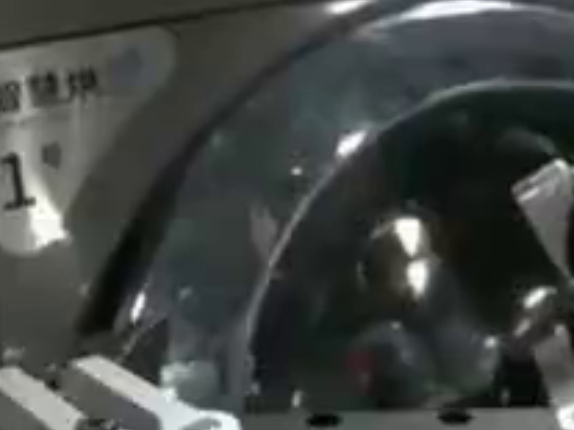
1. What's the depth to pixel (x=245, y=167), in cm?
That's 52.2 centimetres.
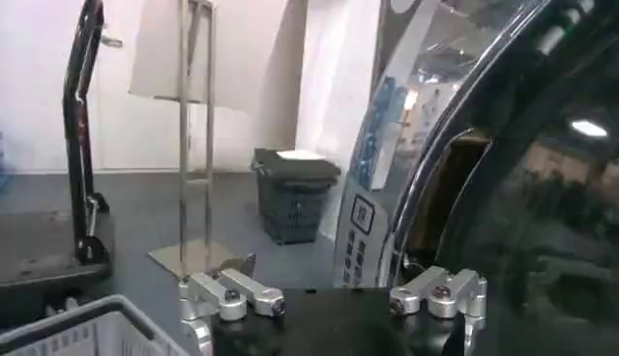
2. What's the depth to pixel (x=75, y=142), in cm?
That's 75.3 centimetres.
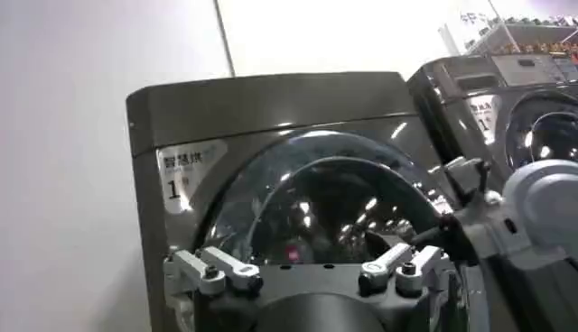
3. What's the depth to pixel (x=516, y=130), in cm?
That's 80.2 centimetres.
